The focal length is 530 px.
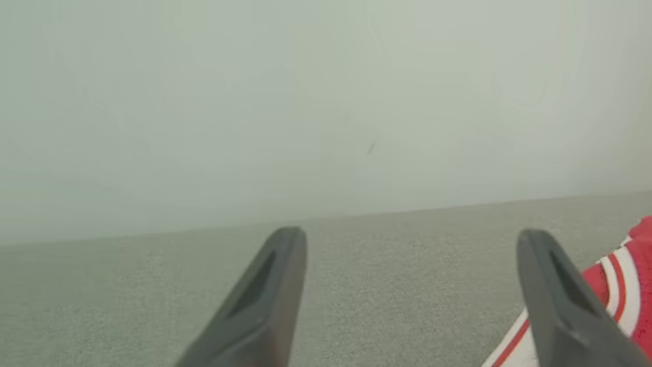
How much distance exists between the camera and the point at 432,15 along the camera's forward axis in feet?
1.890

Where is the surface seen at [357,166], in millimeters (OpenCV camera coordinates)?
(37, -21, 623)

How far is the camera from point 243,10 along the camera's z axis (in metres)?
0.531

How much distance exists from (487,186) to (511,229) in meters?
0.254

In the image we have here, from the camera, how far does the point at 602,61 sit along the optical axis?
2.131 feet

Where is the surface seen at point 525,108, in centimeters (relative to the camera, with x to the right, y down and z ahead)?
(25.1, -9.7, 64.7)

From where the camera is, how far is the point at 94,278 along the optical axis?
352mm

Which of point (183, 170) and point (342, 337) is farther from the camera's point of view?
point (183, 170)

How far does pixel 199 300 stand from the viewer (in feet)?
1.074

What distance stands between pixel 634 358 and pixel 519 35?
604 mm

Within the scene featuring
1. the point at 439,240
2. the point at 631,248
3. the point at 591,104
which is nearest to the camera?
the point at 631,248

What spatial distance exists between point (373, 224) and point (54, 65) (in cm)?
32.6

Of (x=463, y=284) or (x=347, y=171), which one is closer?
(x=463, y=284)

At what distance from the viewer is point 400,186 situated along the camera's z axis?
0.647m

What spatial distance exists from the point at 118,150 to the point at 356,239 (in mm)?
281

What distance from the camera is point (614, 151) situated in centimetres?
70.9

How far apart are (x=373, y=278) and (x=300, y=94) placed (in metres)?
0.279

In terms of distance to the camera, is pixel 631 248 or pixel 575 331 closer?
pixel 575 331

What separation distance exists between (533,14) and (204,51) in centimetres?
37.2

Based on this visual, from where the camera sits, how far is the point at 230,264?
1.212 feet

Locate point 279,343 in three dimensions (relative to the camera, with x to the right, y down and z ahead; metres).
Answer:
(-0.008, 0.026, 0.086)

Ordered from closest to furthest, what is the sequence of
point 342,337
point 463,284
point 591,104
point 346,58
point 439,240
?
point 342,337
point 463,284
point 439,240
point 346,58
point 591,104

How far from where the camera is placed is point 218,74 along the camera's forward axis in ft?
1.796
